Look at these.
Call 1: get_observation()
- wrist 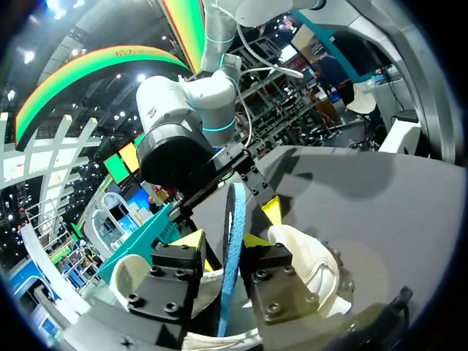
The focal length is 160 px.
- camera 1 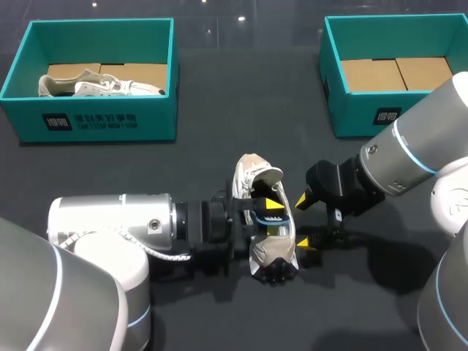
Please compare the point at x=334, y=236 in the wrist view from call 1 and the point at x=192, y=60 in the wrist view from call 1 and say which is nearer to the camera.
the point at x=334, y=236 in the wrist view from call 1
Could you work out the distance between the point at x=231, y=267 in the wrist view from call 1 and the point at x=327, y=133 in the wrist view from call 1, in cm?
301.1 cm
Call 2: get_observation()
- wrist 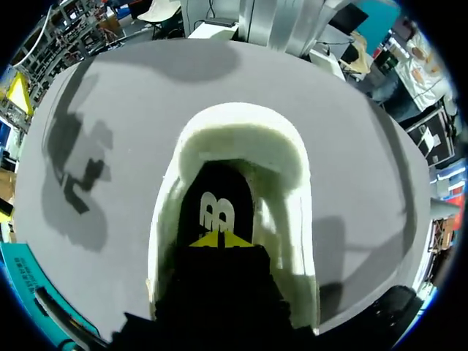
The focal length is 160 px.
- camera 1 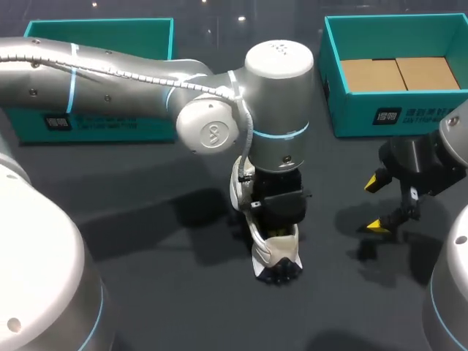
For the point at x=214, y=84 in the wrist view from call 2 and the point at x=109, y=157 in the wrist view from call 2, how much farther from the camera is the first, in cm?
2.7 cm
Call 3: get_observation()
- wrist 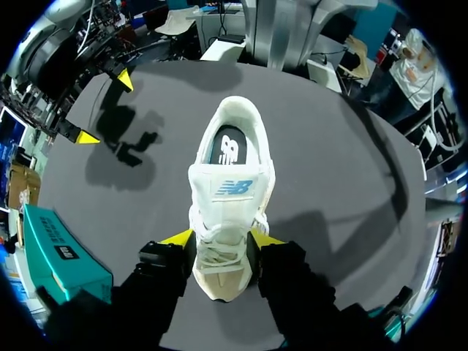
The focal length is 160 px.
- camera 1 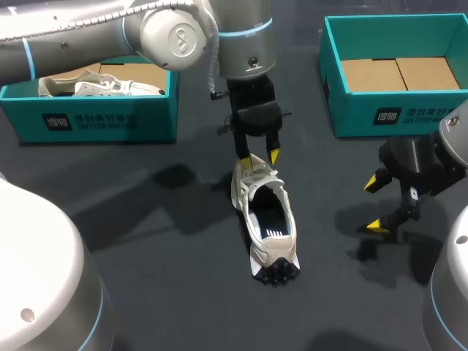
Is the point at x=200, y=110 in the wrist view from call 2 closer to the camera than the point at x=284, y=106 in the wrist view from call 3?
yes
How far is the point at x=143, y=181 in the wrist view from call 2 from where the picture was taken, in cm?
15.5 cm
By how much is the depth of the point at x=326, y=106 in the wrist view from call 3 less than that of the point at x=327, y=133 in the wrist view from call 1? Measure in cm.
203.0 cm
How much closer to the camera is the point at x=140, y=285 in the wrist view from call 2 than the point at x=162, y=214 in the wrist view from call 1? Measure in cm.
42.5 cm
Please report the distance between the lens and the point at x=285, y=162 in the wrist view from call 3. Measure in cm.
27.4 cm
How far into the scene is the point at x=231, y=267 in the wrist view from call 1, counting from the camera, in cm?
7.1 cm
